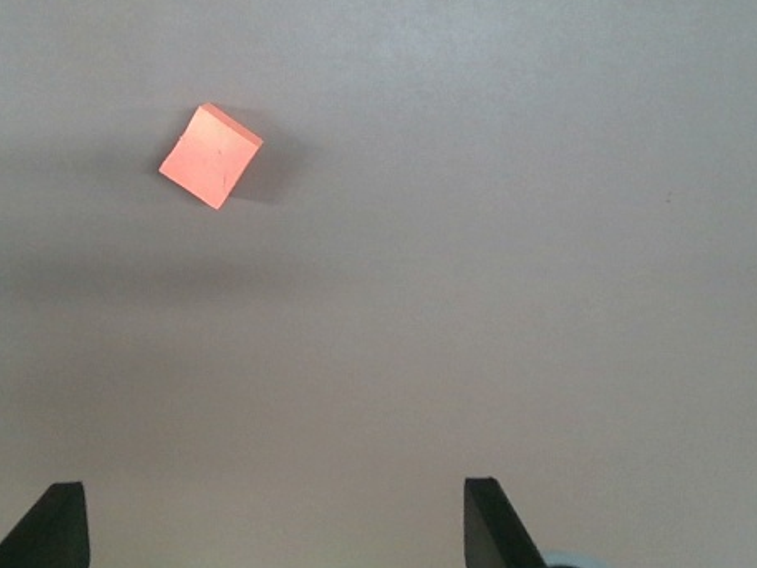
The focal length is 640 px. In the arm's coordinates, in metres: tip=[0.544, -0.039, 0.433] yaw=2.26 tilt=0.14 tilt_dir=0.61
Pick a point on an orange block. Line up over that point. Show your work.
Orange block: pixel (211, 154)
Where the gripper would land: (307, 198)
Gap right in the image ≈ -0.076 m
Gap up in the image ≈ 0.047 m
Image right, in the arm's axes = (cos(yaw), sin(yaw)) = (cos(2.26), sin(2.26)) = (-0.636, 0.772)
Image up, in the arm's axes = (-sin(yaw), cos(yaw)) = (-0.772, -0.636)
Move = gap right × image right + gap up × image up = -0.076 × (-0.636, 0.772) + 0.047 × (-0.772, -0.636) = (0.012, -0.089) m
Target = tip + move = (0.544, -0.039) + (0.012, -0.089) = (0.556, -0.128) m
Distance to move = √(0.012² + (-0.089)²) = 0.090 m
Lined up before moving (within 0.02 m)? 0.090 ≥ 0.02, so no
